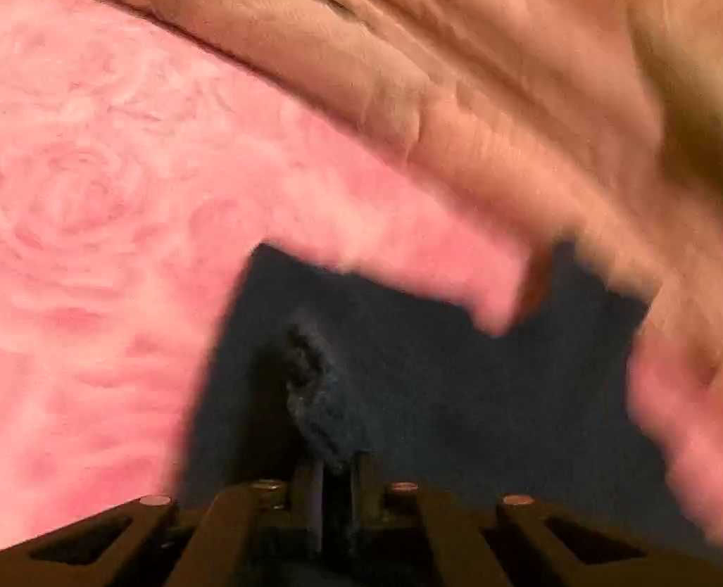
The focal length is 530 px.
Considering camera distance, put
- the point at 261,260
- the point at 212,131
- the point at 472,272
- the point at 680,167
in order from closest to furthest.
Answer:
the point at 261,260, the point at 212,131, the point at 472,272, the point at 680,167

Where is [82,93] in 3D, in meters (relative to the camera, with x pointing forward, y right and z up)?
(0.242, -0.149, 0.112)

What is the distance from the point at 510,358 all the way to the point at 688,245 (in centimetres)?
29.8

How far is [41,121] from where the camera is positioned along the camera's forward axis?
0.217 m

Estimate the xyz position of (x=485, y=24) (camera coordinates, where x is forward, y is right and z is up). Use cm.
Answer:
(37.3, 10.0, 21.7)

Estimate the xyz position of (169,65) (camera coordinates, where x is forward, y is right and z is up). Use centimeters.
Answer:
(29.1, -11.7, 14.4)

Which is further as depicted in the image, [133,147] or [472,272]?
[472,272]

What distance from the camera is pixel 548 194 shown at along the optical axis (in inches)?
14.64

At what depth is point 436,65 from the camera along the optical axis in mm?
372

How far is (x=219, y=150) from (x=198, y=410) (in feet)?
0.490

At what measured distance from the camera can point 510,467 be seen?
21.2 cm

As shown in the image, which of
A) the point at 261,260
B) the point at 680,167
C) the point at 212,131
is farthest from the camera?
the point at 680,167

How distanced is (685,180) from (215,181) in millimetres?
410

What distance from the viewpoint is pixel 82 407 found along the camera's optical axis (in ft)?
0.519

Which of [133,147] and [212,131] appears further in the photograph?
[212,131]

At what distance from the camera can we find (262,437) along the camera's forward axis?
0.177 m

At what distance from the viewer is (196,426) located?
175mm

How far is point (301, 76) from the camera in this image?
340mm

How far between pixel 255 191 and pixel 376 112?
0.133 m

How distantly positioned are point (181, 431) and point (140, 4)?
30.7 cm

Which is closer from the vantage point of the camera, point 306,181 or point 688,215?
point 306,181

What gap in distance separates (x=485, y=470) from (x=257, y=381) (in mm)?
101

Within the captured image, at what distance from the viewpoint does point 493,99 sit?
38.3 centimetres
